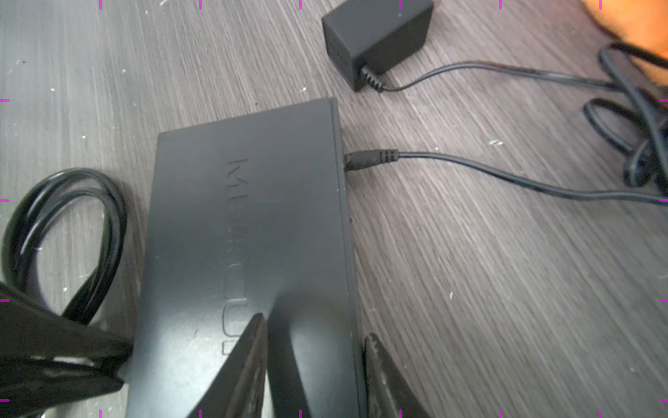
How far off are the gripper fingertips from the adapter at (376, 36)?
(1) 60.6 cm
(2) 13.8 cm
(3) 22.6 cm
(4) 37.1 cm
2
